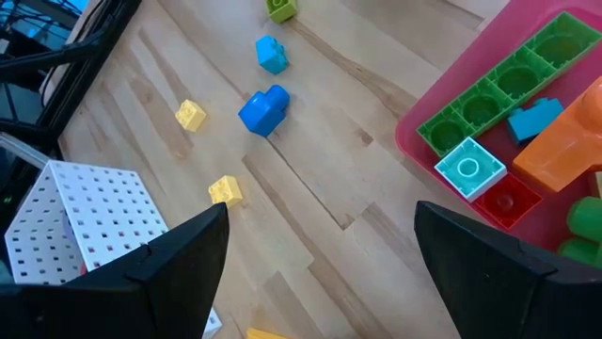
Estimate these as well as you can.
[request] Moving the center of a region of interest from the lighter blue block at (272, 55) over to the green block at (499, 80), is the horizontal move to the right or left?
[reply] right
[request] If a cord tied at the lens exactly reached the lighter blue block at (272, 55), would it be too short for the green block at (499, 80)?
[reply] no
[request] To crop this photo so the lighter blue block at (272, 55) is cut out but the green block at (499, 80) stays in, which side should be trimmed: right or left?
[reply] left
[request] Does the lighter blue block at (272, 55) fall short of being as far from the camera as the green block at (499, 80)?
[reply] no
